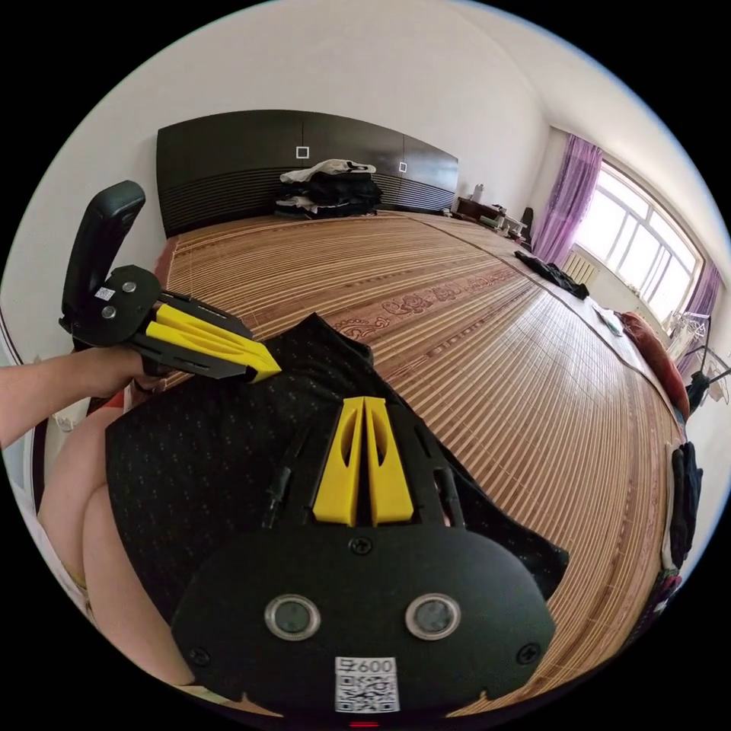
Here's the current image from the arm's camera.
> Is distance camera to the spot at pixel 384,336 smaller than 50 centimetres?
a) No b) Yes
b
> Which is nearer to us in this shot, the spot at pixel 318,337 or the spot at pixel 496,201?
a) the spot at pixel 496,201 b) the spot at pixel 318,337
b
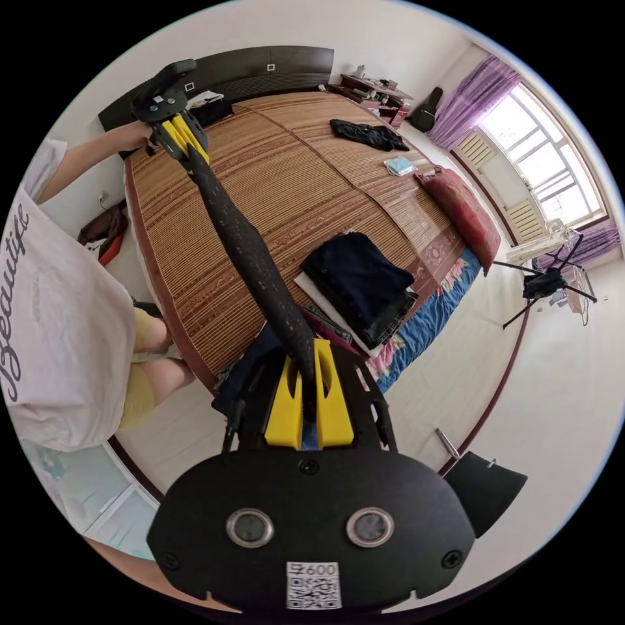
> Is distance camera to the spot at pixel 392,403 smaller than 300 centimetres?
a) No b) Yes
b
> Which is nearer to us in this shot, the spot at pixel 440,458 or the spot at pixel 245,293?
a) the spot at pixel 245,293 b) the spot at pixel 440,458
a
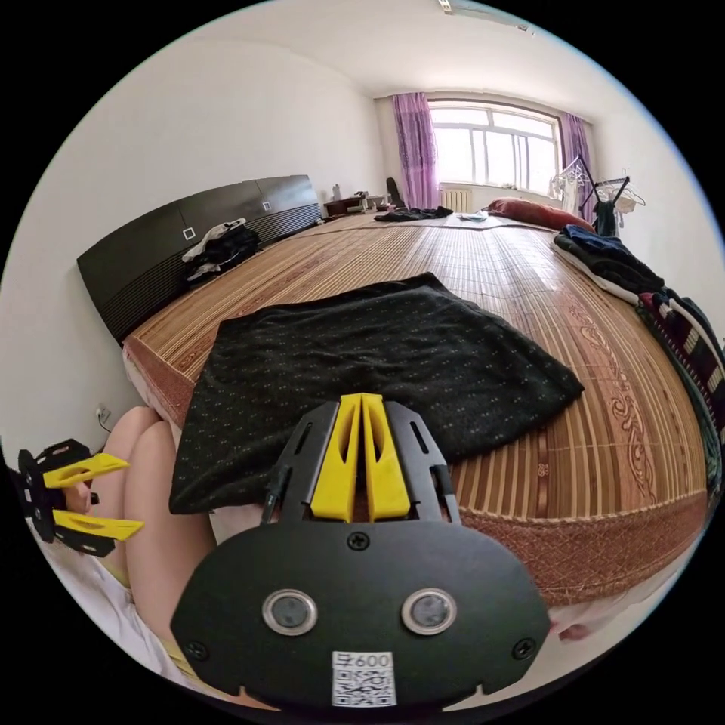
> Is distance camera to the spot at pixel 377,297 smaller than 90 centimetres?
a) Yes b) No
a
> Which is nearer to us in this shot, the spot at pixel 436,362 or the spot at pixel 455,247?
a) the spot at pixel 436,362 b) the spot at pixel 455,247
a
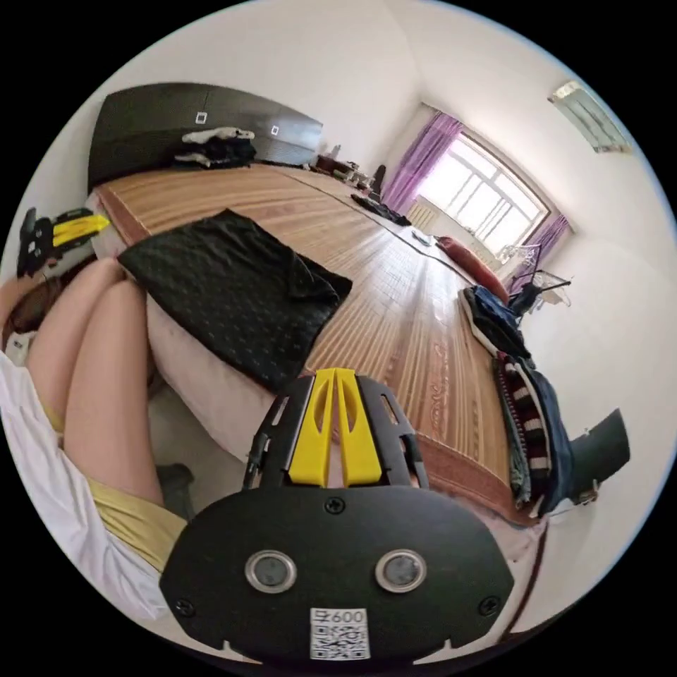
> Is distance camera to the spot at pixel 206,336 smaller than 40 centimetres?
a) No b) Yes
b
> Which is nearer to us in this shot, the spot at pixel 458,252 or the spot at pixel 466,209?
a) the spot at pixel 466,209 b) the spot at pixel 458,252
b
